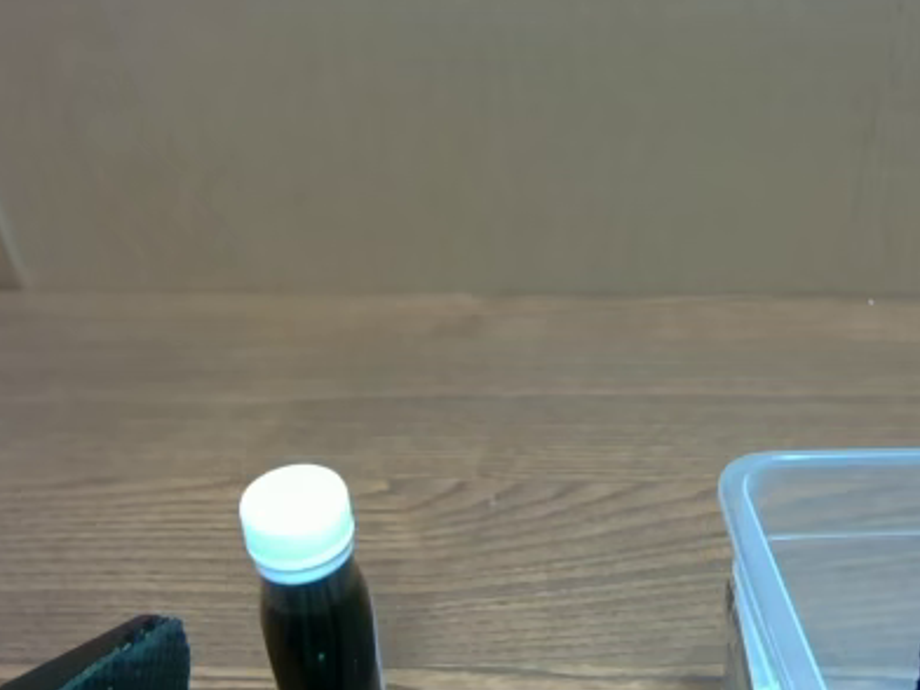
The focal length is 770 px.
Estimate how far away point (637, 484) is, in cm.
40.2
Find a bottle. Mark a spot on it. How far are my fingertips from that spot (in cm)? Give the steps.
Where the fingertips would meet: pixel (543, 662), depth: about 9.5 cm
Bottle: pixel (294, 505), depth: about 20.7 cm
Forward = object depth - fingertip depth = 20.7 - 9.5 = 11.2 cm
Right of the fingertips: about -6.9 cm
Down from the fingertips: about -0.3 cm
Total distance = sqrt(forward^2 + right^2 + down^2) = sqrt(11.2^2 + (-6.9)^2 + (-0.3)^2) = 13.2 cm
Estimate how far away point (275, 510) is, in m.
0.205
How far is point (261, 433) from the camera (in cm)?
44.2
